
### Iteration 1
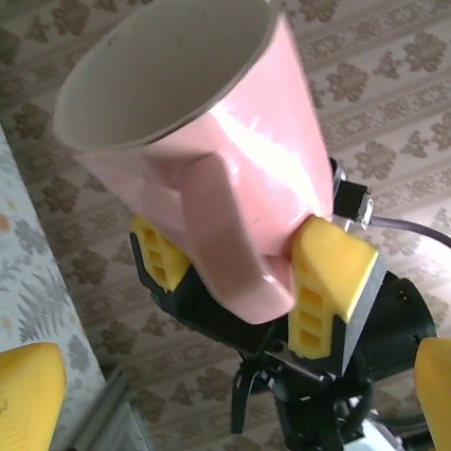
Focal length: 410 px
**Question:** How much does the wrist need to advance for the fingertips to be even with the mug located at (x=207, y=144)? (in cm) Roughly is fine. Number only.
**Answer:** 4


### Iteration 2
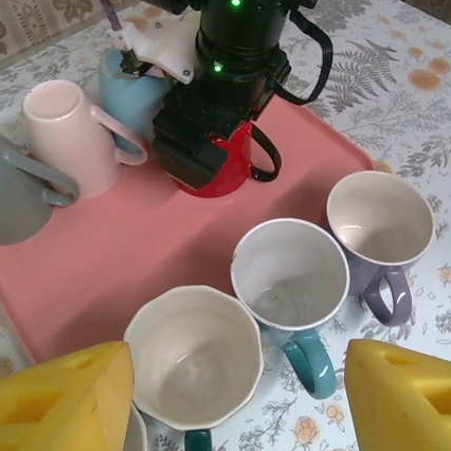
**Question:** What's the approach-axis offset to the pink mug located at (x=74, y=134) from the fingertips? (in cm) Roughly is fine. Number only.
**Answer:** 29


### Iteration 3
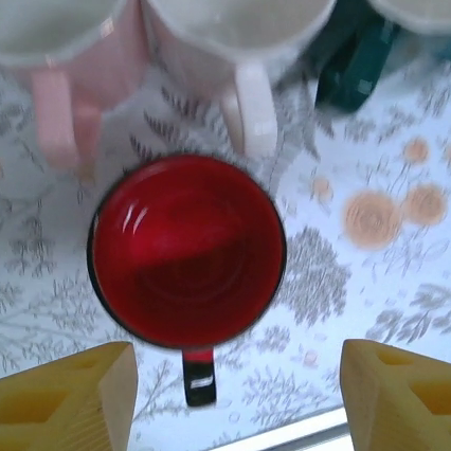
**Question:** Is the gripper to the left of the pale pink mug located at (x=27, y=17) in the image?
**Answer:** no

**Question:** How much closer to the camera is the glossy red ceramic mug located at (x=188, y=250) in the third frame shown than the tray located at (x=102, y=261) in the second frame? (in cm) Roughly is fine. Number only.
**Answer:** 13

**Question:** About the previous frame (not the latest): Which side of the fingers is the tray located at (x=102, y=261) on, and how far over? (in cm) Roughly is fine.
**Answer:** 13 left

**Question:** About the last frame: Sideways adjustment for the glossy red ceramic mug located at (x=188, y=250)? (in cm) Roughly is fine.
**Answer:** 3 left

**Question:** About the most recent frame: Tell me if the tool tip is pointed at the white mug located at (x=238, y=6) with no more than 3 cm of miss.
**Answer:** no

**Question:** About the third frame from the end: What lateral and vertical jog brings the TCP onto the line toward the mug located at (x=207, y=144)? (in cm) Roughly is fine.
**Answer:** 1 left, then 4 up

